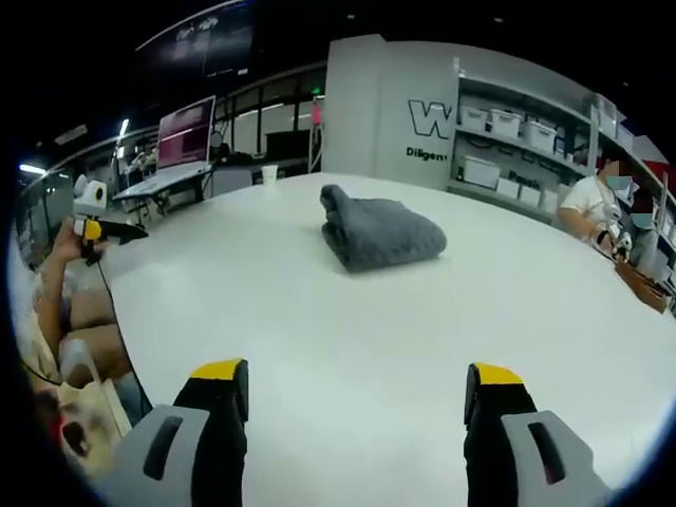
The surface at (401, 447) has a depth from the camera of 11.8 centimeters.
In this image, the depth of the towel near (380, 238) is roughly 31.9 centimeters.
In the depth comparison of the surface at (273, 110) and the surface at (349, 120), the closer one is the surface at (349, 120).
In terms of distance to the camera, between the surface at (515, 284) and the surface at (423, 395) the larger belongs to the surface at (515, 284).
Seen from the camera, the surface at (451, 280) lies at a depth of 31.7 centimeters.
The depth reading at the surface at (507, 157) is 189.5 centimeters.
